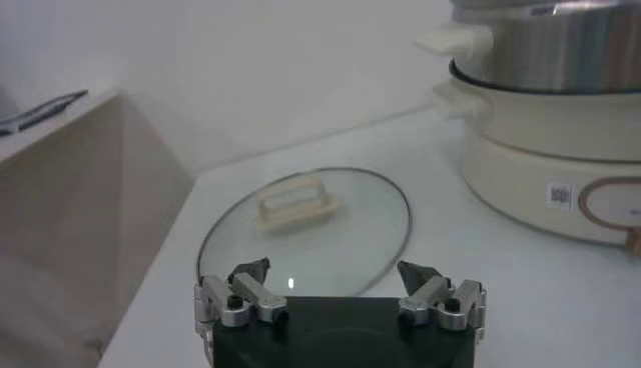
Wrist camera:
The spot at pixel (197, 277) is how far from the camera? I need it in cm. ~40.1cm
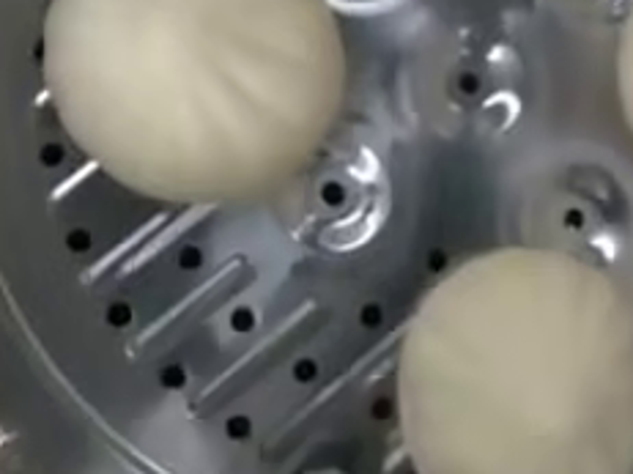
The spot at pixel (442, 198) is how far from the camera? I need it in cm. ~26.6cm
